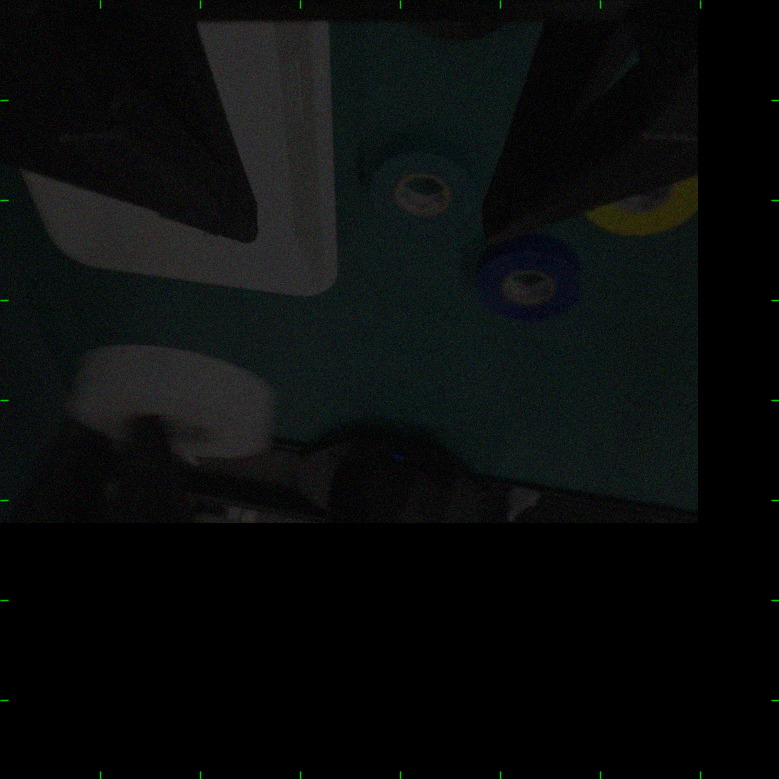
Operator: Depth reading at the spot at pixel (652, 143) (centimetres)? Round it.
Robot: 9 cm
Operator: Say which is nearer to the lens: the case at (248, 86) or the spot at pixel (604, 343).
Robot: the case at (248, 86)
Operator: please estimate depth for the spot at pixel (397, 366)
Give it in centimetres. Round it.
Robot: 62 cm
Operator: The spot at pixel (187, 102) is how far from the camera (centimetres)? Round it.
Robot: 13 cm
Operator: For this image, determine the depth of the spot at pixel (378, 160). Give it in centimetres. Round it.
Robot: 46 cm
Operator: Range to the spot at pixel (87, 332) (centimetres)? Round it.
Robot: 68 cm
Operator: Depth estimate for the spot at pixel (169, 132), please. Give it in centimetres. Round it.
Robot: 11 cm
